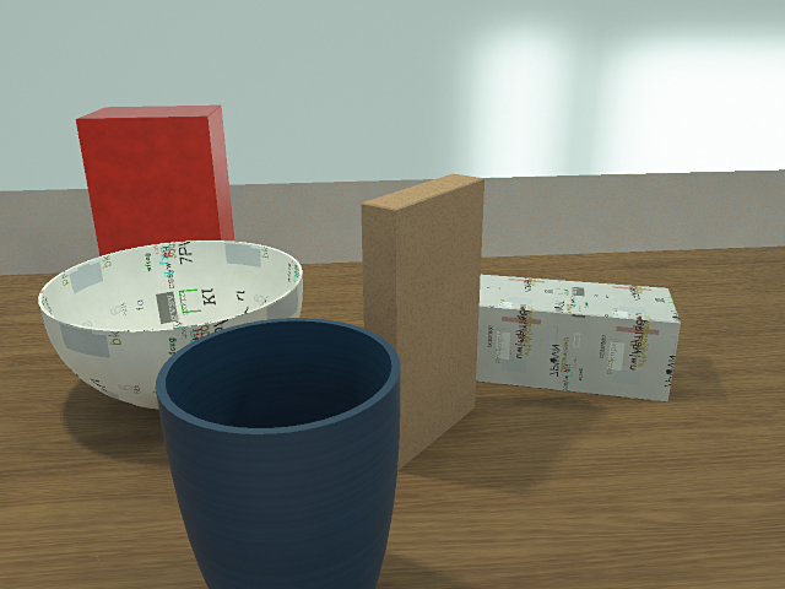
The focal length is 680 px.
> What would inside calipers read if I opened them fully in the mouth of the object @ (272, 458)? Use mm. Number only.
92
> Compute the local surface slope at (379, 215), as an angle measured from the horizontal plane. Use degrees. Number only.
90
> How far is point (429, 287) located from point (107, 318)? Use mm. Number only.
280
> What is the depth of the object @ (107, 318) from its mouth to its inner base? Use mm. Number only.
86
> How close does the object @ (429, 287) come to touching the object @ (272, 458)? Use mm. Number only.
59
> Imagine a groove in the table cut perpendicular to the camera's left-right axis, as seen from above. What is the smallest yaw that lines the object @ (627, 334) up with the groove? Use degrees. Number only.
76
